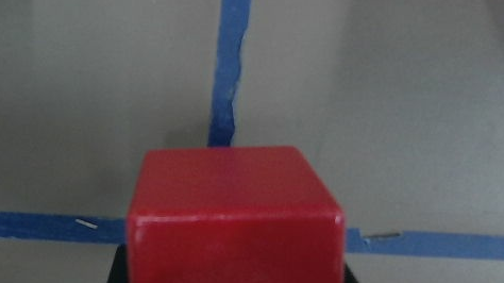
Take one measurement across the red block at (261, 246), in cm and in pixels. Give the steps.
True size ≈ 5.1 cm
Edge pixels: (128, 246), (342, 246)
Apparent size = 342 - 128 = 214 px
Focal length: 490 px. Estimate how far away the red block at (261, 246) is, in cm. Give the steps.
Depth = focal length × true size / apparent size = 490 × 5.1 / 214 = 11.7 cm
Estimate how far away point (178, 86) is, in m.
0.167
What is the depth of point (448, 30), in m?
0.169
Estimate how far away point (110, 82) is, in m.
0.165
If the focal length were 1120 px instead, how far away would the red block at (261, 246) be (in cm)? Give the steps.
Depth = focal length × true size / apparent size = 1120 × 5.1 / 214 = 26.7 cm
